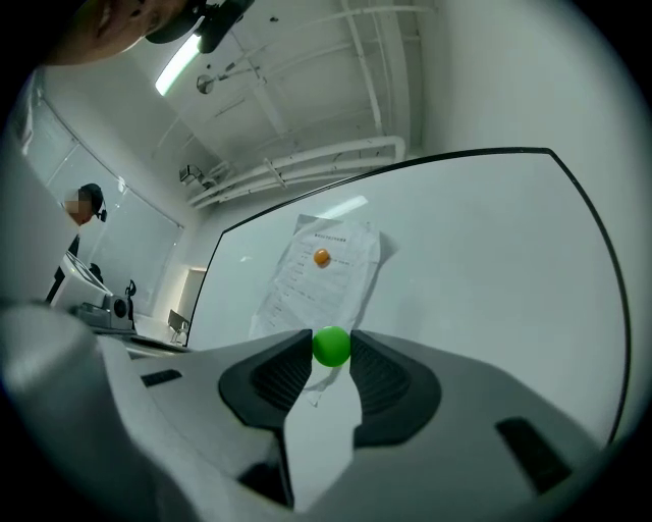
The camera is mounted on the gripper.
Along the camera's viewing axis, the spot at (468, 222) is 18 cm out.
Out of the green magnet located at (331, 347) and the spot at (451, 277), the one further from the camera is the spot at (451, 277).
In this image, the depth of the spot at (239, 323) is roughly 33 cm.
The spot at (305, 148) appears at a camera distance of 194 cm.
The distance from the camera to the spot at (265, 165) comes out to 149 cm.
